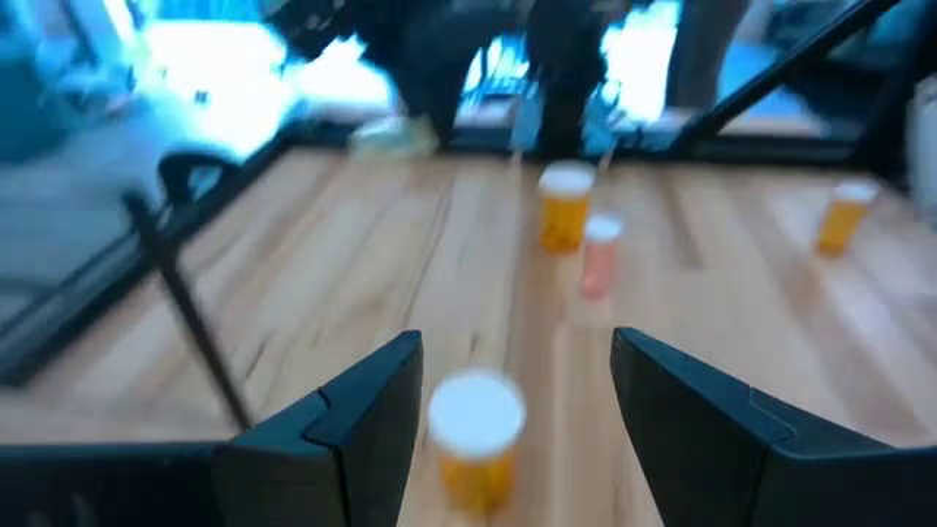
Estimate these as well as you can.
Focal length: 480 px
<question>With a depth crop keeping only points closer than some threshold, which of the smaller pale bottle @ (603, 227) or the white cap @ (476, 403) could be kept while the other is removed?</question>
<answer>The white cap.</answer>
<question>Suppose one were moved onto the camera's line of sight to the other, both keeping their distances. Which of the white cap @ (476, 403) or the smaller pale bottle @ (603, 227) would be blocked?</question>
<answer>The smaller pale bottle.</answer>
